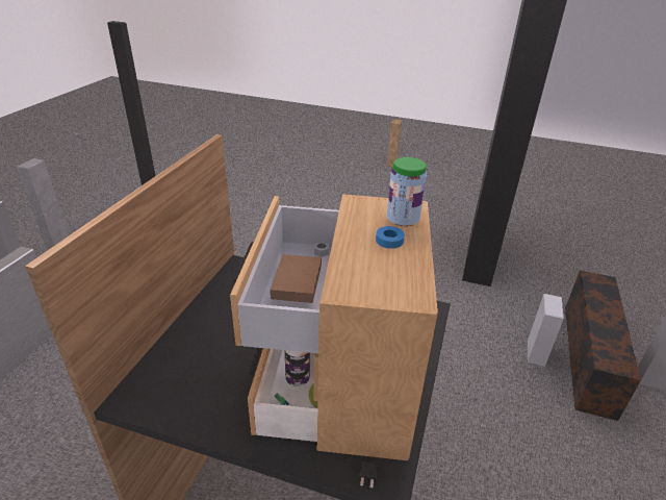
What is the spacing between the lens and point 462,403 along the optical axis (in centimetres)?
225.2

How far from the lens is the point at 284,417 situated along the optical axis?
1156mm

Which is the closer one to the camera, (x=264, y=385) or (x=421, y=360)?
(x=421, y=360)

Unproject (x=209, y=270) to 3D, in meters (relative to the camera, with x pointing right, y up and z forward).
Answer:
(-0.421, -0.070, 1.697)

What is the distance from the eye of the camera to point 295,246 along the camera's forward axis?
134.3cm

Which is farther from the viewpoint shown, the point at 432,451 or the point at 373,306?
the point at 432,451

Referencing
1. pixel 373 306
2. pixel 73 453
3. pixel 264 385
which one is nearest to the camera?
pixel 373 306

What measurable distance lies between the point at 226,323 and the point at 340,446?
56.4cm

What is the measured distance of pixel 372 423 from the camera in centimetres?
110.6

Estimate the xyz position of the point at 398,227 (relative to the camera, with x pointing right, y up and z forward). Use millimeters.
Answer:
(153, 52, 1158)

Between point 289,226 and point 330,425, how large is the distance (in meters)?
0.52

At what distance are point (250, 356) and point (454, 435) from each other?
113.2 centimetres

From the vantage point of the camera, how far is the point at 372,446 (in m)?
1.15

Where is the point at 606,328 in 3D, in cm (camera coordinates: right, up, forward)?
(127.9, -36.8, 228.6)

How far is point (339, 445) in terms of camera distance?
1165 mm

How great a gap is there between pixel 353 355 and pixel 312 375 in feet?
1.32

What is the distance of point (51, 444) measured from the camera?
80.23 inches

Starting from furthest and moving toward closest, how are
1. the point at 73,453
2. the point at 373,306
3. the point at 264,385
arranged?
the point at 73,453, the point at 264,385, the point at 373,306

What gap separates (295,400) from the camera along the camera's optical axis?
4.232ft

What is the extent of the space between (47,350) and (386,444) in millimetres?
2016

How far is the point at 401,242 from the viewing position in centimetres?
108.5

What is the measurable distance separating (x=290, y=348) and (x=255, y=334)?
7.8 cm
